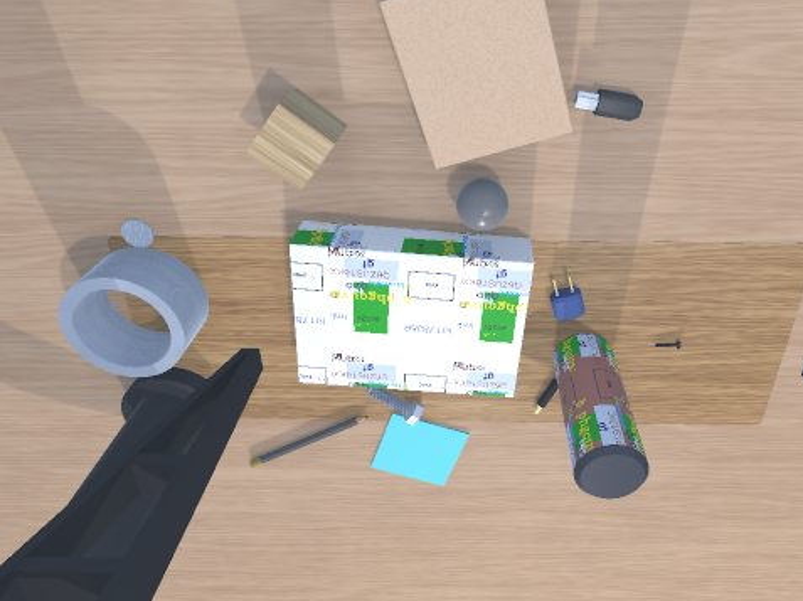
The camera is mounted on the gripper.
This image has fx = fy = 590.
Distance from the jaw tips to the plug near (568, 302) along the approach axis? Answer in a sentence. The remaining forward travel before the fingers are even with the plug near (568, 302) is 31.9 cm.
gripper axis vs the ball: inside 5 cm? No
how much do we translate the arm in the plane perpendicular to the gripper's axis to target the box near (480, 59)
Answer in a sentence. Centering the claw on the box near (480, 59) means moving it 1.0 cm to the left and 0.3 cm up.
How deep is the ball relative to the fingertips, in the gripper's pointing direction? Answer in a sentence. The along-axis distance from the fingertips to the ball works out to 29.7 cm.
Tell me which way, left or right, the TCP should go for the plug near (610, 103). Answer in a sentence. To line up with the plug near (610, 103), the gripper must shift right.
How far across, left or right, is the can from the jaws? Answer in a sentence. Taken left-right from the claw, the can is located 7.7 cm to the right.
Along the gripper's pointing direction, how far is the fingertip plane from the can? Answer in a sentence. The fingertips would draw even with the can after a forward move of 23.3 cm.
Tell me how far into the scene the box near (480, 59) sits, measured from the camera. Answer in a sentence. Along the camera's viewing axis, the box near (480, 59) is 37.7 cm out.
